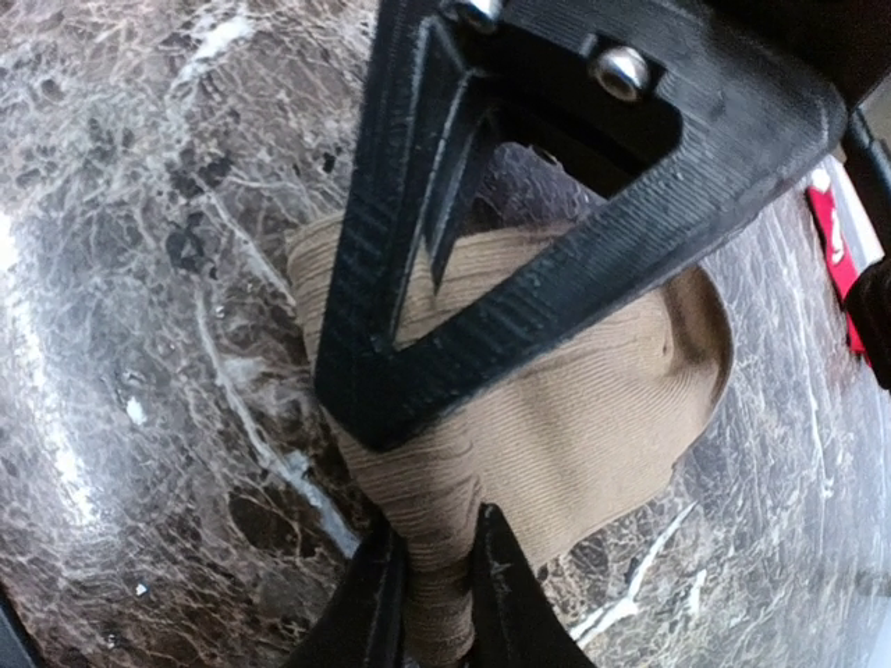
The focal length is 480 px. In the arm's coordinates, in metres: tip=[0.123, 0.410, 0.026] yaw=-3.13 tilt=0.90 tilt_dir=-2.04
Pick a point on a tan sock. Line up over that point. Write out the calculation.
Tan sock: pixel (577, 439)
Where the gripper would land: (438, 505)
Gap right in the picture: about 0.046 m
Gap up in the picture: about 0.009 m
Picture right, in the arm's axes = (cos(yaw), sin(yaw)) = (cos(-3.13), sin(-3.13)) = (-1.000, -0.012)
Picture up, in the arm's axes = (-sin(yaw), cos(yaw)) = (0.012, -1.000)
Move = gap right * picture right + gap up * picture up = 0.046 * (-1.000, -0.012) + 0.009 * (0.012, -1.000) = (-0.046, -0.010) m
Goal = tip + move = (0.123, 0.410) + (-0.046, -0.010) = (0.077, 0.400) m
Distance to move = sqrt((-0.046)^2 + (-0.010)^2) = 0.047 m
Lined up already (within 0.02 m)? 0.047 >= 0.02, so no
